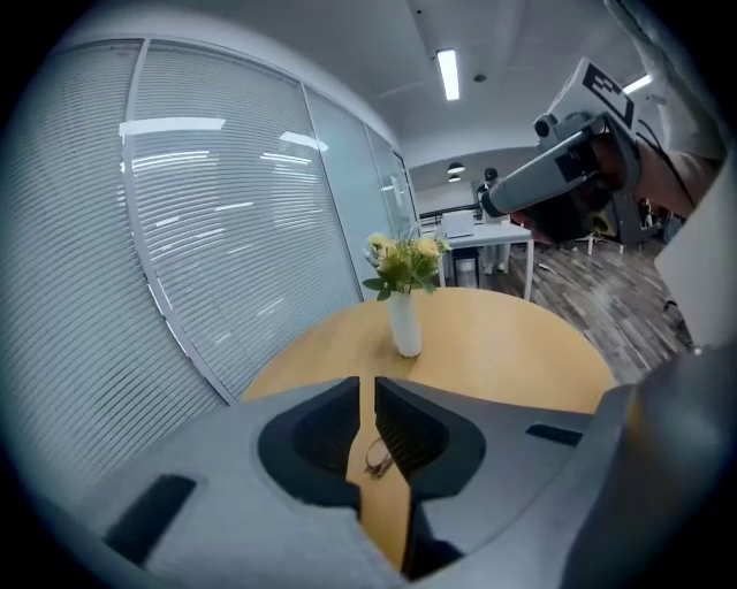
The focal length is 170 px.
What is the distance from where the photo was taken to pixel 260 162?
2.135ft

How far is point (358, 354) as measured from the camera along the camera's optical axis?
49.7cm

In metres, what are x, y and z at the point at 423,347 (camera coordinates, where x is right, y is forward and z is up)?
(0.150, 0.451, -0.150)

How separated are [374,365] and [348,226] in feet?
3.63

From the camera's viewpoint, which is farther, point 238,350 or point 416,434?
point 238,350

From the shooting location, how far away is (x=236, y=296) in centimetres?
59.1

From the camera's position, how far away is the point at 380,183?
1.91 m

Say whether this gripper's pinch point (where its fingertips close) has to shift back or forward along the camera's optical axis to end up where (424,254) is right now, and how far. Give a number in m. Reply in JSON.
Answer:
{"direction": "forward", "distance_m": 0.200}

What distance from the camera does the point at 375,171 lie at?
183.0 centimetres

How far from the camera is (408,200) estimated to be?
3067 millimetres

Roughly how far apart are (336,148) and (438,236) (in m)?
1.42

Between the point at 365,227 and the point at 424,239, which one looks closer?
the point at 424,239

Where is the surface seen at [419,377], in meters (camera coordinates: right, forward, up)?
(0.117, 0.363, -0.193)

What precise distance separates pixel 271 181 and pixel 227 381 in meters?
0.92

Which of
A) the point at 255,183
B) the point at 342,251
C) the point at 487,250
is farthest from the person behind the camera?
the point at 487,250

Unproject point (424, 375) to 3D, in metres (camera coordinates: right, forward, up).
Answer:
(0.128, 0.365, -0.189)

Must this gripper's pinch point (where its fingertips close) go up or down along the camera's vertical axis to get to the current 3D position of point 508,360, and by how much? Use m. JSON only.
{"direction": "down", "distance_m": 0.100}

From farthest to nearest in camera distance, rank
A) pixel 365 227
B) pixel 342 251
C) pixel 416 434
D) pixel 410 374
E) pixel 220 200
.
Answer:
pixel 365 227 → pixel 342 251 → pixel 220 200 → pixel 410 374 → pixel 416 434

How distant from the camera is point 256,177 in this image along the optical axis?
25.29 inches

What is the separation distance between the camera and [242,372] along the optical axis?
22.60 inches

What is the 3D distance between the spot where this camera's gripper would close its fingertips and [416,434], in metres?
0.05

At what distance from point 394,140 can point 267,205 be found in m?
3.30

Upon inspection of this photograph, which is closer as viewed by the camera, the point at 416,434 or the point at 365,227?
the point at 416,434

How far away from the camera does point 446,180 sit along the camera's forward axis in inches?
177.36

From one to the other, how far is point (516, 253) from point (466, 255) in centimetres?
160.5

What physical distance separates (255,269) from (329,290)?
0.49 m

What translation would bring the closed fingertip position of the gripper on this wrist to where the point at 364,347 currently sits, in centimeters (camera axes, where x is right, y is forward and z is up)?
(-1.9, 41.0, -11.5)
